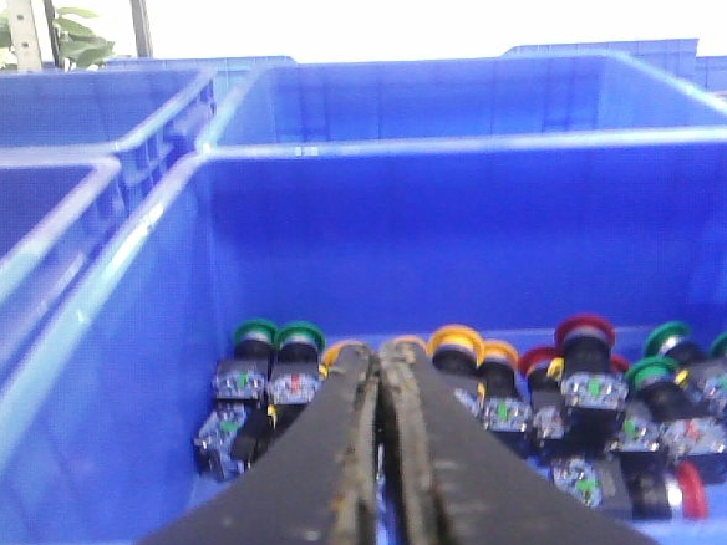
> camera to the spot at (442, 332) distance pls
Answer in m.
0.416 m
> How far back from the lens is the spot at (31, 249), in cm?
31.5 cm
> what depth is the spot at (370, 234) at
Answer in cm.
45.4 cm
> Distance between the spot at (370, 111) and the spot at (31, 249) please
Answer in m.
0.479 m
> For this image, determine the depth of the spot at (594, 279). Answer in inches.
18.8 in
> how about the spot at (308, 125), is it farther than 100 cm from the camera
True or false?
False
